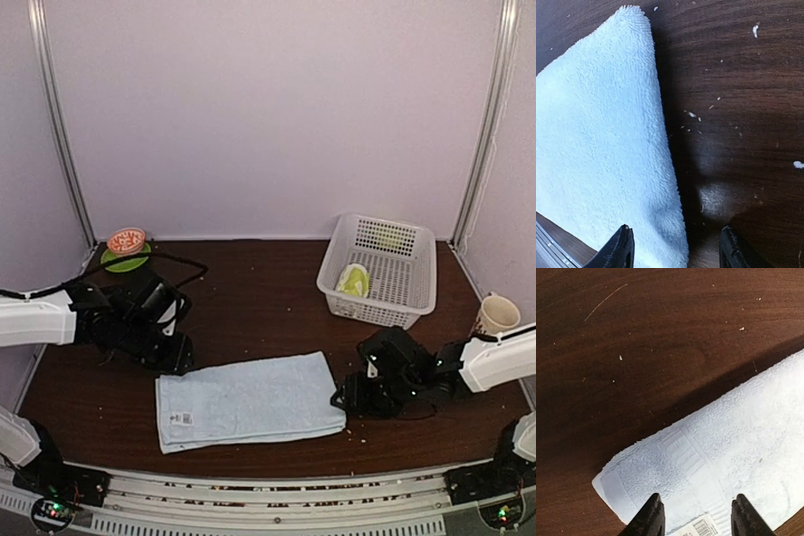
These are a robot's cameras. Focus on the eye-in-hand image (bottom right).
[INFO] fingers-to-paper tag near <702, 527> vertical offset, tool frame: down by 3.8 inches
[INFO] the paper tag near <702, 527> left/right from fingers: right by 0.2 inches
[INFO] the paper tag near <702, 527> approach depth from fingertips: 1.5 inches
